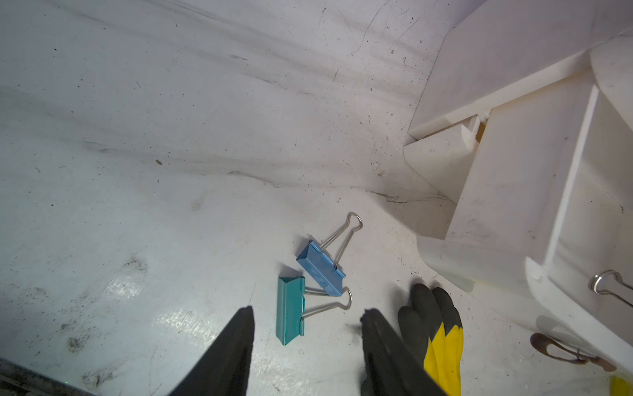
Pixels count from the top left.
As seen in the photo, from the gripper the teal binder clip at (291, 286) is off to the left.
The translation of the blue metal binder clip at (317, 263) that puts it where the teal binder clip at (291, 286) is, in camera coordinates, is 2.4 cm left, 1.8 cm down and 0.8 cm back.
